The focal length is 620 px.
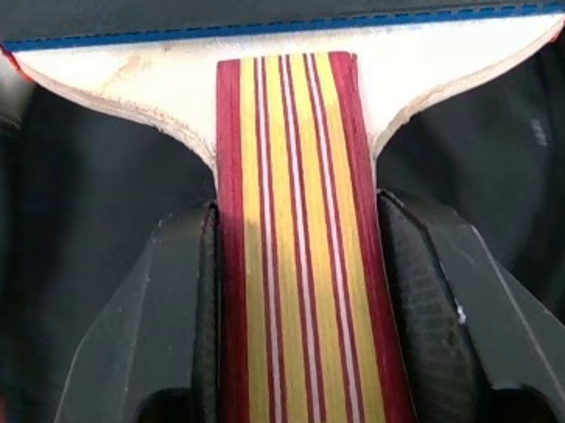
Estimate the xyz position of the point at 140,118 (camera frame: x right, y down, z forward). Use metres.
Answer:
(-0.026, -0.017, 0.112)

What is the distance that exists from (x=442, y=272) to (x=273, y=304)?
0.02 m

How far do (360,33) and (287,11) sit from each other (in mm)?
14

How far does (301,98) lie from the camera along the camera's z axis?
101mm

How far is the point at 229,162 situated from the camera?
9.5 cm

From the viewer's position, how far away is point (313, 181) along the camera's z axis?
0.09 metres

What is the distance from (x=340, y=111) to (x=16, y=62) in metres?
0.07

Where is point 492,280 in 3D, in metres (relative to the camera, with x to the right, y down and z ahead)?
(0.023, 0.007, 0.070)

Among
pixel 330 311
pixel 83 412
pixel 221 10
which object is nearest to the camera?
pixel 83 412

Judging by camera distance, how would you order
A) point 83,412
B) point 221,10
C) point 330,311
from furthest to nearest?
point 221,10, point 330,311, point 83,412

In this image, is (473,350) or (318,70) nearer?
(473,350)

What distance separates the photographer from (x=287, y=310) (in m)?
0.08

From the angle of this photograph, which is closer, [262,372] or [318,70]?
[262,372]

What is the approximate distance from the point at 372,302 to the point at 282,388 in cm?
1.6

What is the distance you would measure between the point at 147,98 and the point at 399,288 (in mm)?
55

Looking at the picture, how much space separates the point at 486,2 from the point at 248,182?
61mm

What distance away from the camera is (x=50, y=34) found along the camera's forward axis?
113 mm

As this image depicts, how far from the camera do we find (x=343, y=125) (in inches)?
3.85

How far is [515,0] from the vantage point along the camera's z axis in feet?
0.38

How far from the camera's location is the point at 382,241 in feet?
0.30

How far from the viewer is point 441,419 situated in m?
0.07

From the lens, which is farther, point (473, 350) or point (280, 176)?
point (280, 176)

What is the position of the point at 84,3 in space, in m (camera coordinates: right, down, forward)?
(-0.038, -0.040, 0.114)
